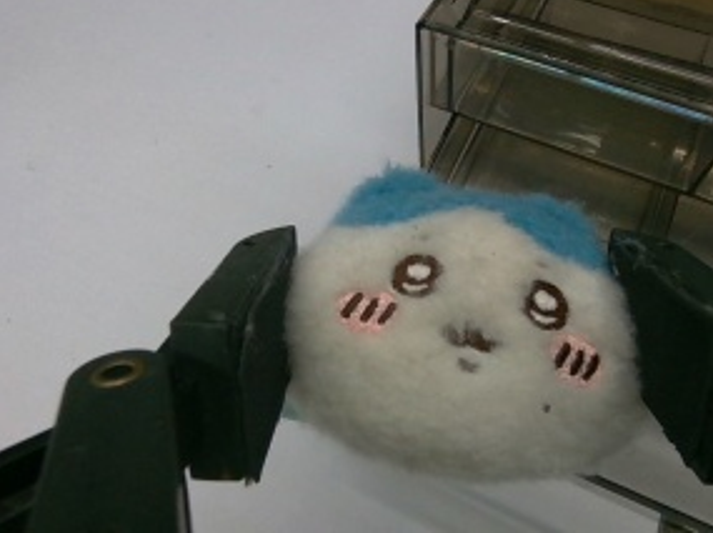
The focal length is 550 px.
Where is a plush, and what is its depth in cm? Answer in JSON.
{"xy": [464, 351], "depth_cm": 7.2}
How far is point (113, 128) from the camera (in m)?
0.27
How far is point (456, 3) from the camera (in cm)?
14.5
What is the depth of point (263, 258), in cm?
8.0
